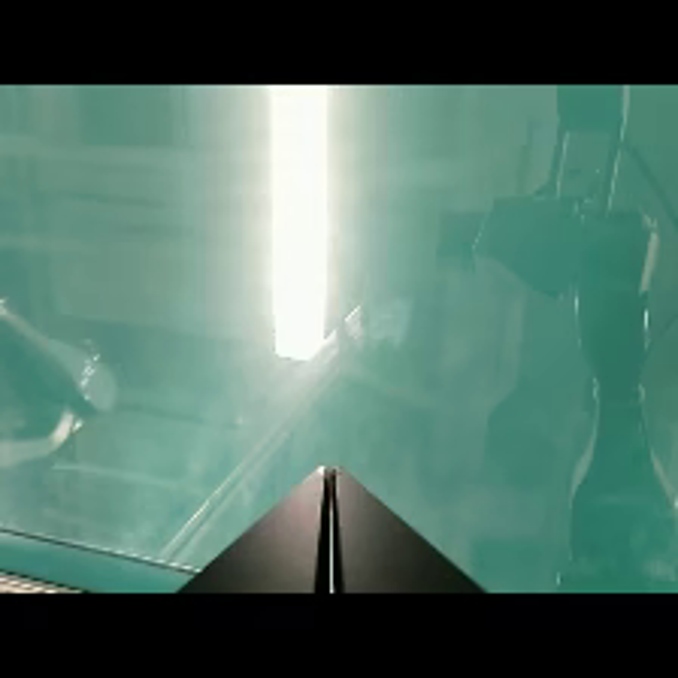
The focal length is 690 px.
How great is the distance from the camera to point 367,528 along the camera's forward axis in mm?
129

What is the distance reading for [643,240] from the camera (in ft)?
0.90

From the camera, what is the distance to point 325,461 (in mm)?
359

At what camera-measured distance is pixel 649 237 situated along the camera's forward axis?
0.27 m

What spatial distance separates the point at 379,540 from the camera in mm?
123

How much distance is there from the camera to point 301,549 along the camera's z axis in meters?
0.12

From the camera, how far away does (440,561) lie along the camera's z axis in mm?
114

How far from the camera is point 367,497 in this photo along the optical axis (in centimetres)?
14.5

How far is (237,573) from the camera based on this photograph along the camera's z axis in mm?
111
